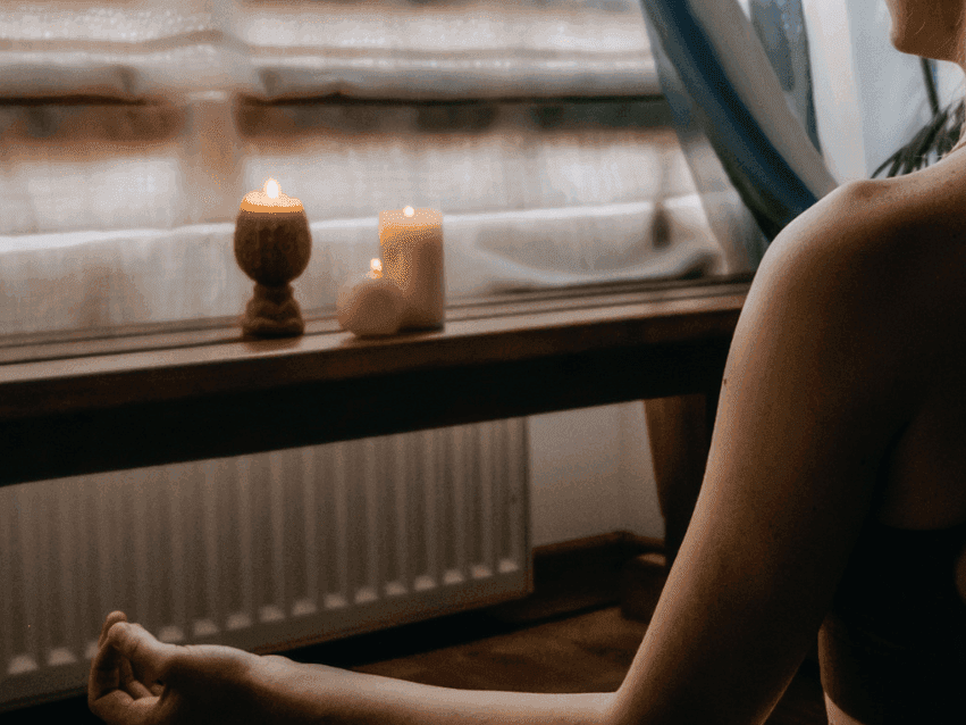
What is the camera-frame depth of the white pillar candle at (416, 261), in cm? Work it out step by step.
Edges: (409, 208), (416, 330)
Actual span across the view: about 14.3 cm
Span in pixels = sqrt((416 - 409)^2 + (330 - 208)^2) = 122 px
Focal length: about 1430 px
Depth = focal length * actual span / span in pixels = 1430 * 14.3 / 122 = 167.6 cm
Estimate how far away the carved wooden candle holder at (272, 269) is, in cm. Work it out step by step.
Edges: (272, 179), (272, 338)
Actual span across the view: about 17.9 cm
Span in pixels = 338 - 179 = 159 px
Depth = focal length * actual span / span in pixels = 1430 * 17.9 / 159 = 161.0 cm
